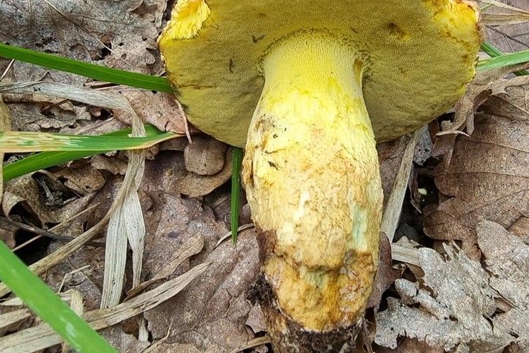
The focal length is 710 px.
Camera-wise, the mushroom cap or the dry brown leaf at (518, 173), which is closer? the mushroom cap
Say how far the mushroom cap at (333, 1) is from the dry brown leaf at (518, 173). 78 mm
